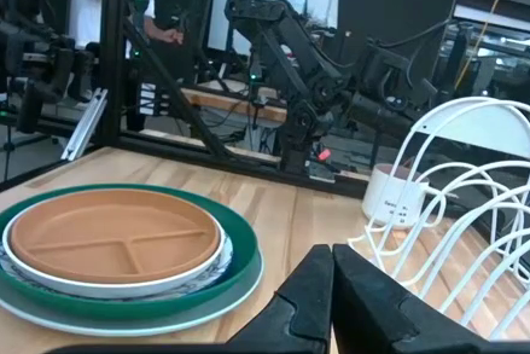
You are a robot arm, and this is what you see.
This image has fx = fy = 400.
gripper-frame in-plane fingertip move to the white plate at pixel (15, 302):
left by 227 millimetres and down by 122 millimetres
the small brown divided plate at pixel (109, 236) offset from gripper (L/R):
left by 211 millimetres
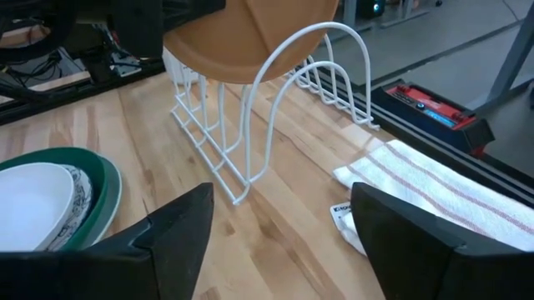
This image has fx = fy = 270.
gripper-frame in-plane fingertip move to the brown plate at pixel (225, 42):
left by 53 millimetres and up by 59 millimetres
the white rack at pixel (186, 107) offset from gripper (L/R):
left by 159 millimetres
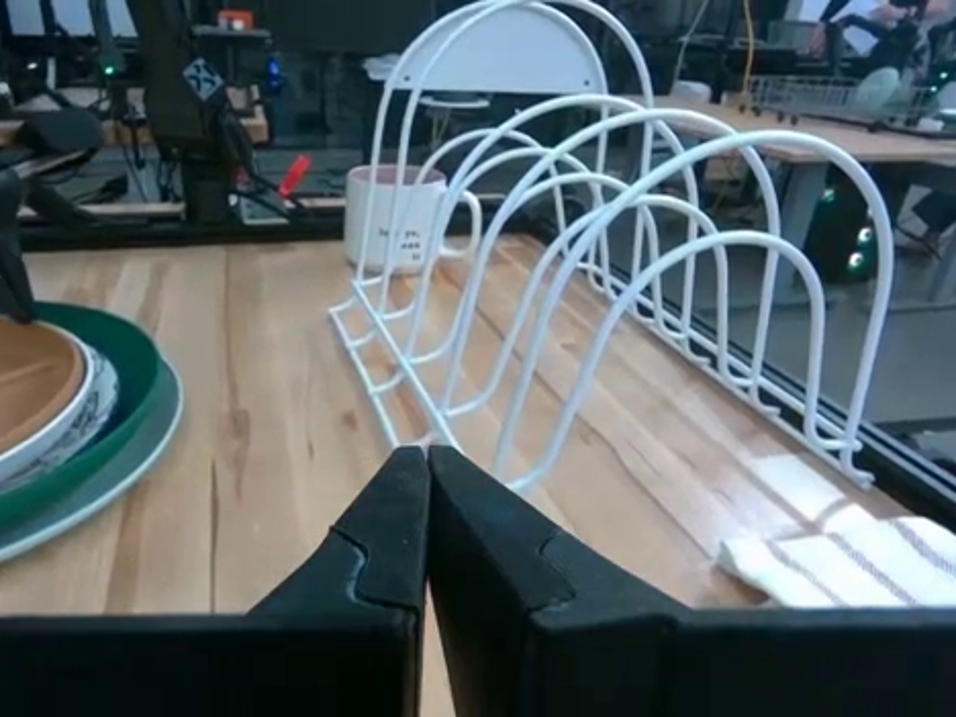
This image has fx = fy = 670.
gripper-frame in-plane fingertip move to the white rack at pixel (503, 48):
right by 75 millimetres and up by 99 millimetres
